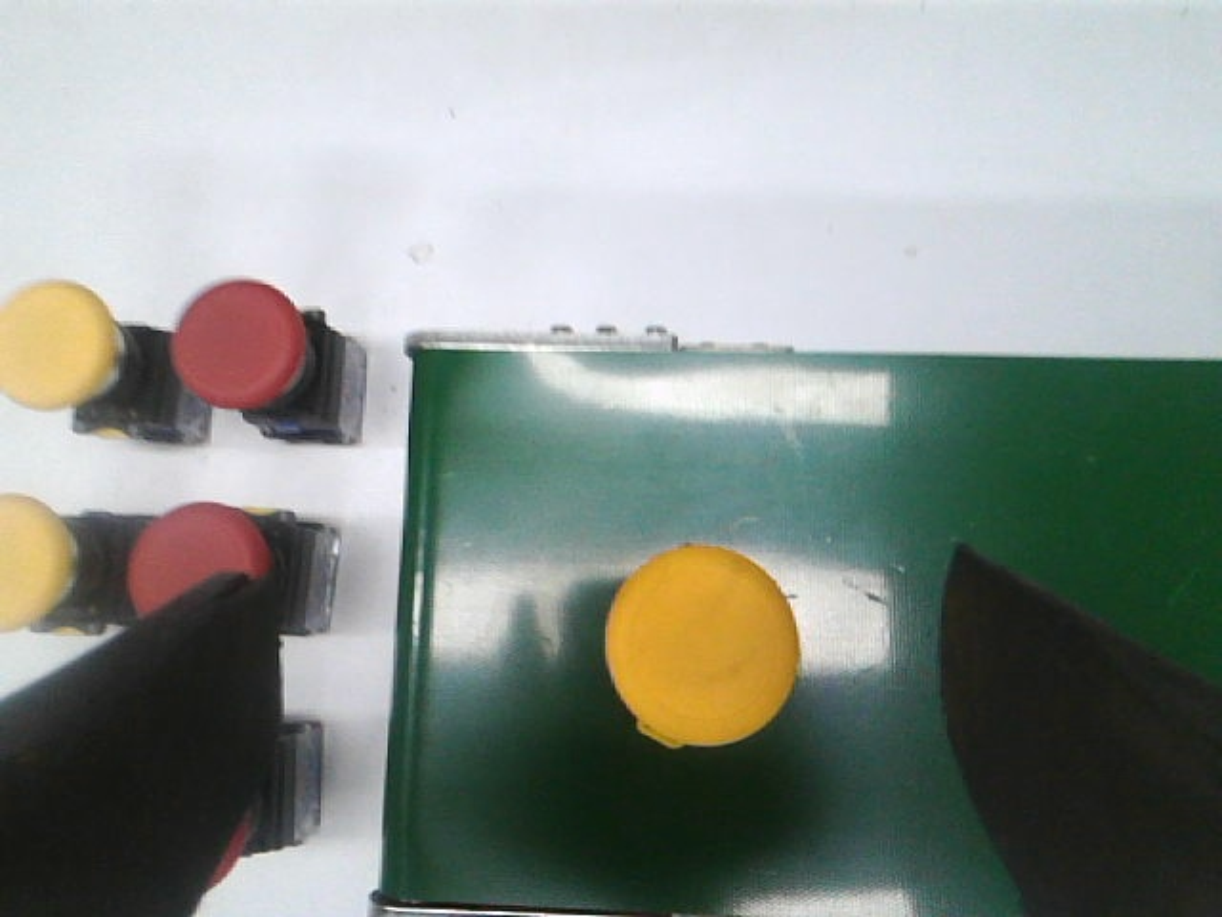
The red button @ (239, 344) appears at a camera distance of 272 millimeters.
The real-world width of the red button @ (239, 344) is close to 39 millimeters.
